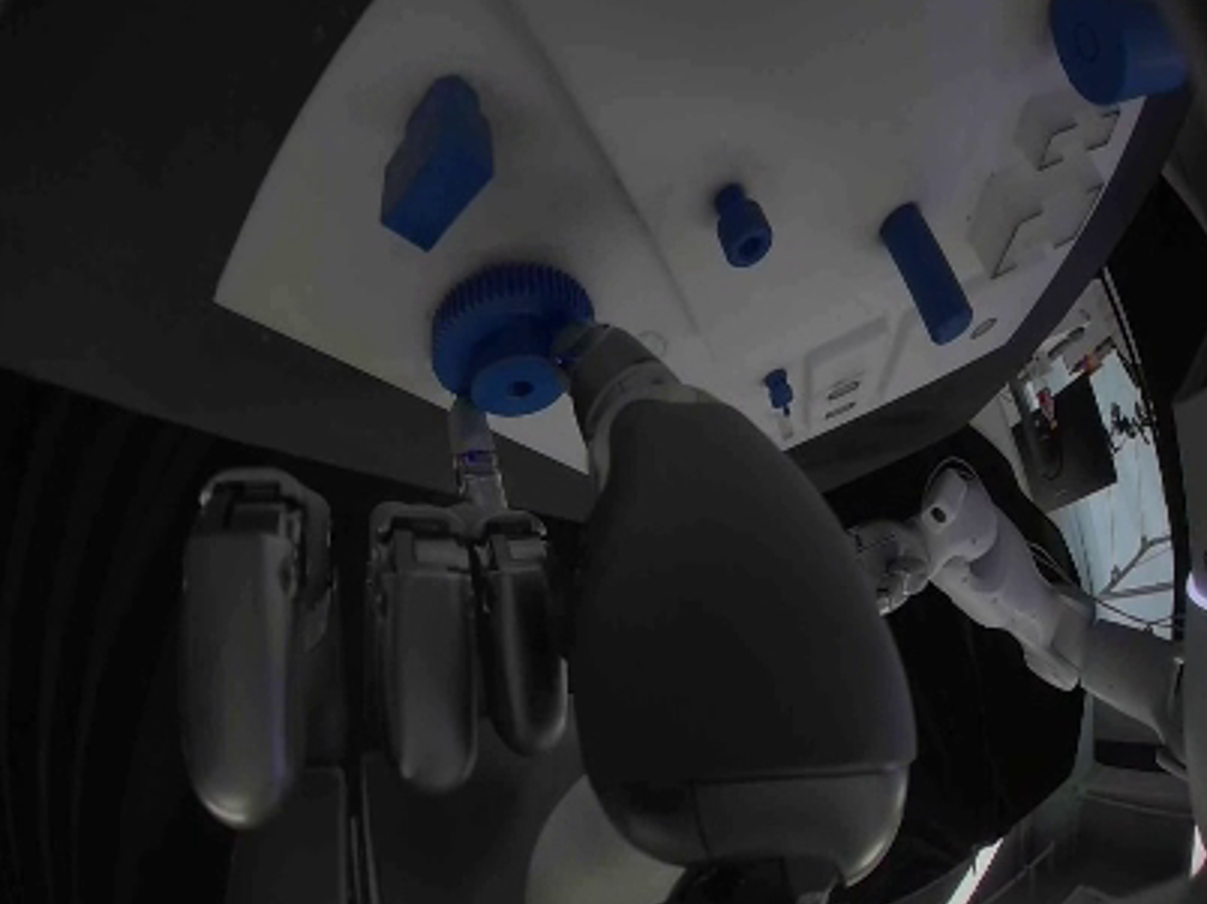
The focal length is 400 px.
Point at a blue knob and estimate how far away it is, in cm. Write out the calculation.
Location: (743, 232)
Opposite edges: (739, 186), (748, 267)
Size in pixels = √((748 - 739)² + (267 - 186)²) = 81 px
Physical size ≈ 1.8 cm
Depth = focal length × physical size / size in pixels = 400 × 1.8 / 81 = 8.9 cm
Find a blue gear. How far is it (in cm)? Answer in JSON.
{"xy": [493, 343], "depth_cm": 12.5}
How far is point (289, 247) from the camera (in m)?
0.094
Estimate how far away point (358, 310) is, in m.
0.122
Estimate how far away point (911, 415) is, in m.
0.367
